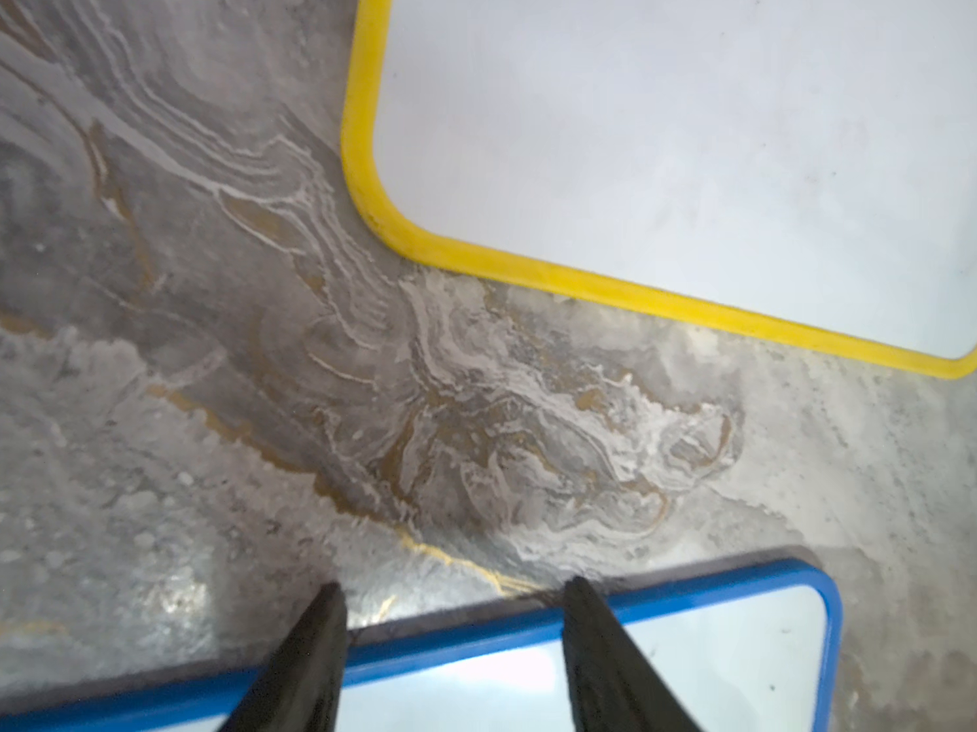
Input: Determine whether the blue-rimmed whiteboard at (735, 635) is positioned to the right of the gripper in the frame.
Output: yes
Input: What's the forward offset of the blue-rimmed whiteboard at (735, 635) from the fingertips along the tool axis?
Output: About 1.9 centimeters.
